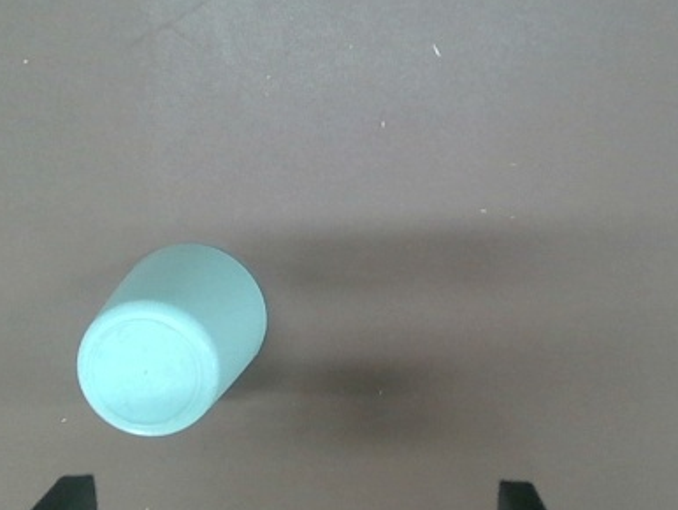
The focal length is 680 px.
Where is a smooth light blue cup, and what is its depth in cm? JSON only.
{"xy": [178, 329], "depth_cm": 26.1}
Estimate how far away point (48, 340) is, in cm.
34.9
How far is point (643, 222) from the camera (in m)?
0.330
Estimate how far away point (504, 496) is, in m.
0.141
